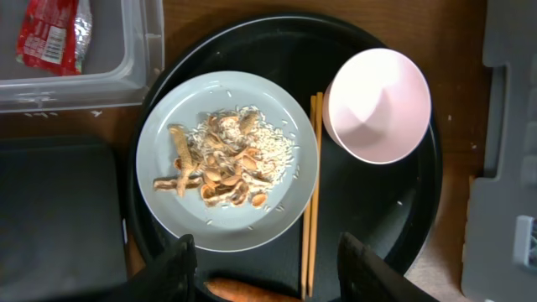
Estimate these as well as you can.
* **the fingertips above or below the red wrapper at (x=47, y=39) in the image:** Below
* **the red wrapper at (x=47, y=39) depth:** 248mm
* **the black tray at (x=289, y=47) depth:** 309mm
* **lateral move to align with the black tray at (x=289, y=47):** Right: 24mm
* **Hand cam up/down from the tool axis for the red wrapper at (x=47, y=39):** Up
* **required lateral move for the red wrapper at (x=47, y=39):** Left
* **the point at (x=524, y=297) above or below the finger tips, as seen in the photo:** Below
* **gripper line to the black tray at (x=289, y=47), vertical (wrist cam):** Up: 42mm
